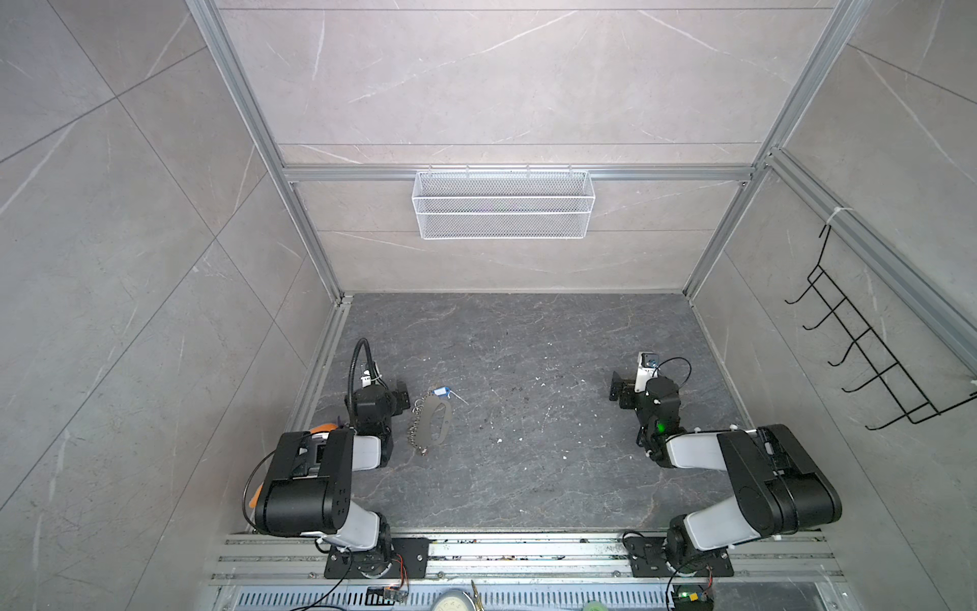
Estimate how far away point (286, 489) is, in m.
0.455
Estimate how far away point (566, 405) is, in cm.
97.0
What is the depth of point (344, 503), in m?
0.482
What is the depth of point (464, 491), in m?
0.840
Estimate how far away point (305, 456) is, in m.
0.518
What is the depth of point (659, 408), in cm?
72.1
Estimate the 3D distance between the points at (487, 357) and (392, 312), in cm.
35.0
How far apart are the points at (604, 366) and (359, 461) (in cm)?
70.2
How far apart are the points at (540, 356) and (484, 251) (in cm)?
36.4
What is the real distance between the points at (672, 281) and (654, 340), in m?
0.268
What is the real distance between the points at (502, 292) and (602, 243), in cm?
35.2
